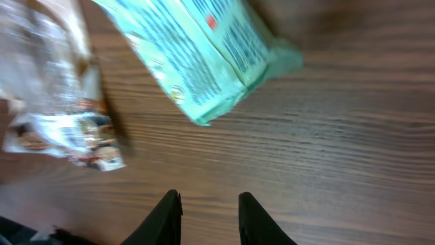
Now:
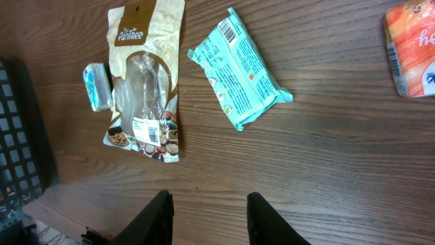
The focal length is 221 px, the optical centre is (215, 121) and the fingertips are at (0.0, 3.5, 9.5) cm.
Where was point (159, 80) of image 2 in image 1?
[50, 45]
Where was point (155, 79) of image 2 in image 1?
[41, 45]
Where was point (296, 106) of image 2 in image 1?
[307, 74]
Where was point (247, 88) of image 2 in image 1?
[206, 49]
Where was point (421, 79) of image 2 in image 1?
out of view
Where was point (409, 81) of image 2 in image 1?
out of view
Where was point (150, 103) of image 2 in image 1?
[48, 89]
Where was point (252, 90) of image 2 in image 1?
[217, 53]
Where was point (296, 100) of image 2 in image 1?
[309, 62]
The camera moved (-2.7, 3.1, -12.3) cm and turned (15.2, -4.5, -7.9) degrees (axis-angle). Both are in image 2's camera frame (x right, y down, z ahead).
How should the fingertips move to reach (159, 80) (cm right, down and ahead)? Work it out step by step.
Same point in image 1: (50, 45)
Lens distortion: small
Without the rotation = (50, 45) rotated by (-15.2, 4.5, 7.9) degrees = (91, 90)
Parallax in x = 91 − 159 = -68 px
Pixels from centre = 91 − 215 = -124 px
Depth = (focal length × move right − pixels from centre × move ahead) ÷ parallax = (221 × (-2.7) − (-124) × (-12.3)) ÷ (-68) = (-596.7 − 1525.2) ÷ (-68) = -2121.9 ÷ (-68) = 31.2 cm
Right of the camera = (x − centre x) × depth ÷ focal length = (159 − 215) × 31.2 ÷ 221 = -7.9 cm
Down from the camera = (y − centre y) × depth ÷ focal length = (80 − 121) × 31.2 ÷ 221 = -5.8 cm
Offset = (right, down, depth) − fingertips = (-7.9, -5.8, 31.2) − (0.0, 3.5, 9.5) = (-7.9, -9.3, 21.7) cm
Between the fingers? no
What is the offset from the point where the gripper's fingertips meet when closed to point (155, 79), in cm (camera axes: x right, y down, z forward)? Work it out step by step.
Same point in image 1: (41, 45)
Lens distortion: small
Without the rotation = (41, 45) rotated by (-15.2, 4.5, 7.9) degrees = (84, 89)
Parallax in x = 84 − 155 = -71 px
Pixels from centre = 84 − 215 = -131 px
Depth = (focal length × move right − pixels from centre × move ahead) ÷ parallax = (221 × (-2.7) − (-131) × (-12.3)) ÷ (-71) = (-596.7 − 1611.3) ÷ (-71) = -2208 ÷ (-71) = 31.1 cm
Right of the camera = (x − centre x) × depth ÷ focal length = (155 − 215) × 31.1 ÷ 221 = -8.4 cm
Down from the camera = (y − centre y) × depth ÷ focal length = (79 − 121) × 31.1 ÷ 221 = -5.9 cm
Offset = (right, down, depth) − fingertips = (-8.4, -5.9, 31.1) − (0.0, 3.5, 9.5) = (-8.4, -9.4, 21.6) cm
Between the fingers? no
